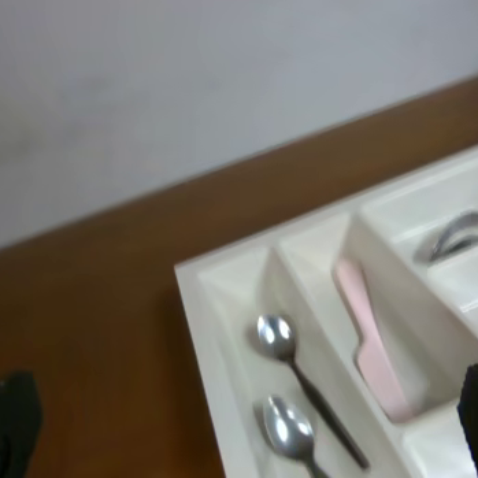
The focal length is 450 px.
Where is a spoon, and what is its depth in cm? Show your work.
Position in the image: (286, 423)
Edge pixels: (270, 445), (312, 432)
Apparent size = √((312 - 270)² + (445 - 432)²) = 44 px
Physical size ≈ 2.9 cm
Depth = focal length × physical size / apparent size = 450 × 2.9 / 44 = 29.7 cm
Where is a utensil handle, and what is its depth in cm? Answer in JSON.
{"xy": [311, 391], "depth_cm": 32.8}
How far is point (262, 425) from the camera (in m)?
0.31
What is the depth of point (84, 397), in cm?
37.9
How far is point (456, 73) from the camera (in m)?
0.68
